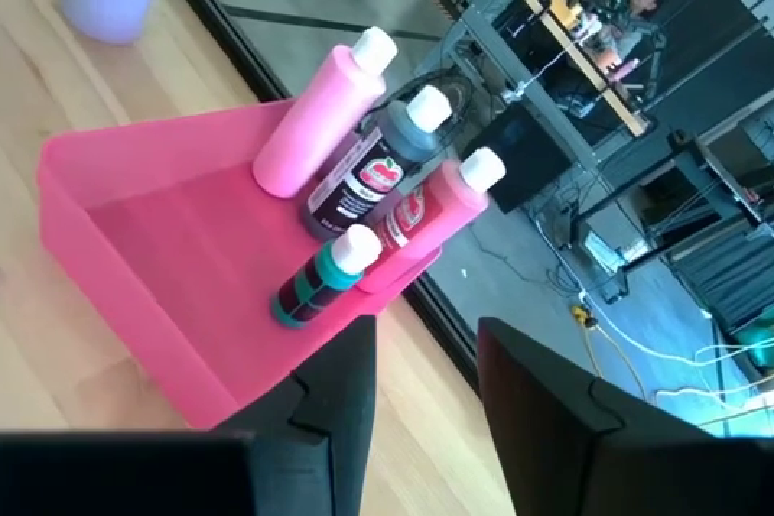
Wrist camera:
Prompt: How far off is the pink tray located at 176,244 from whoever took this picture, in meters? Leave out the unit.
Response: 0.334

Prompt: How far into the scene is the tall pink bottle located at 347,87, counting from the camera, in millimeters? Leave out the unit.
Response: 343

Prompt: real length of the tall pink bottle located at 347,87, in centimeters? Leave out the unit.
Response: 16.3

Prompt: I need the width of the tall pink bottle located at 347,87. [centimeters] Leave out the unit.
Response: 4.5

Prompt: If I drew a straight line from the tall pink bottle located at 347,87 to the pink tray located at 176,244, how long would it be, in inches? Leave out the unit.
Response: 6.6

